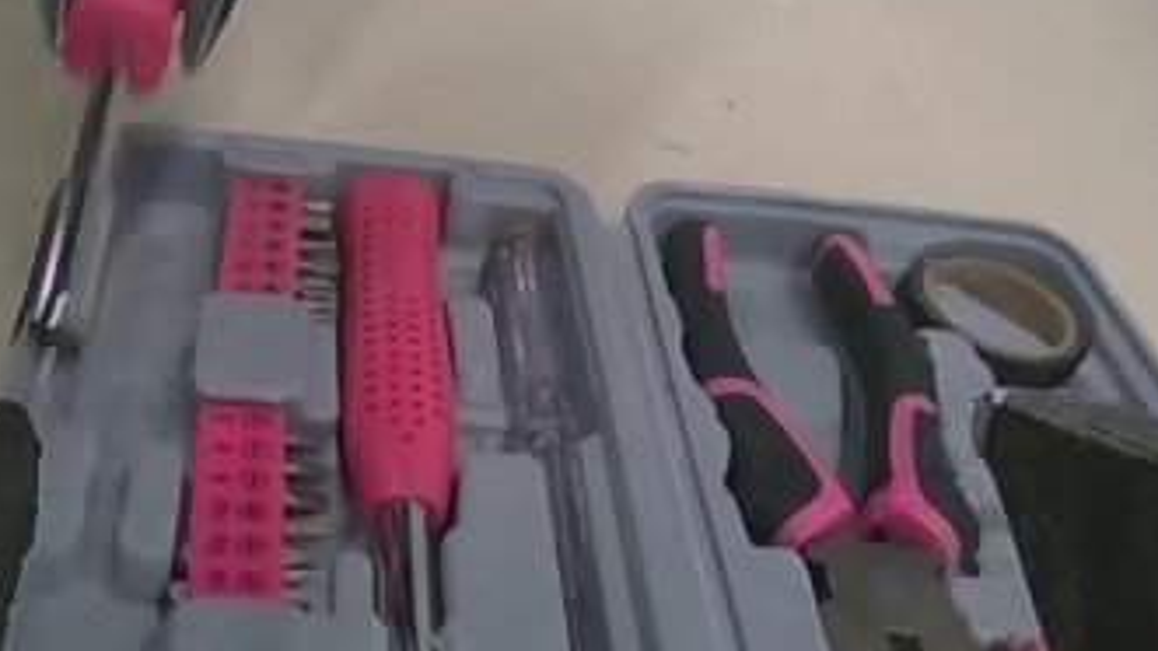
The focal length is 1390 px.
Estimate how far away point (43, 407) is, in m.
0.26
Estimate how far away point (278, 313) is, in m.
0.28
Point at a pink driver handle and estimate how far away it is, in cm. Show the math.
Position in the image: (400, 449)
Endpoints: (340, 353), (449, 350)
Apparent size = sqrt((449 - 340)^2 + (353 - 350)^2) = 109 px
Physical size: about 2.2 cm
Depth = focal length * physical size / apparent size = 1390 * 2.2 / 109 = 28.1 cm
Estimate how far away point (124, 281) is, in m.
0.30
